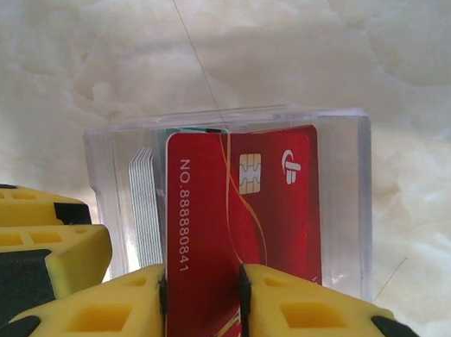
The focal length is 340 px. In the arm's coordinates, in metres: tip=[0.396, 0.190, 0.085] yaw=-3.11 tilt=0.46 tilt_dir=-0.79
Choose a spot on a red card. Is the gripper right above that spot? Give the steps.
Red card: at (251, 214)
Spot straight below the gripper: (207, 280)
Offset right in the image ≈ 0.011 m
Offset up in the image ≈ 0.018 m
Image right, in the arm's axes = (cos(yaw), sin(yaw)) = (cos(-3.11), sin(-3.11)) = (-1.000, -0.032)
Image up, in the arm's axes = (-sin(yaw), cos(yaw)) = (0.032, -1.000)
Move = offset right × image right + offset up × image up = 0.011 × (-1.000, -0.032) + 0.018 × (0.032, -1.000) = (-0.010, -0.018) m
Goal = tip + move = (0.396, 0.190) + (-0.010, -0.018) = (0.386, 0.172) m
Length of the move = √((-0.010)² + (-0.018)²) = 0.021 m
Lined up (within 0.02 m)? 0.021 ≥ 0.02, so no
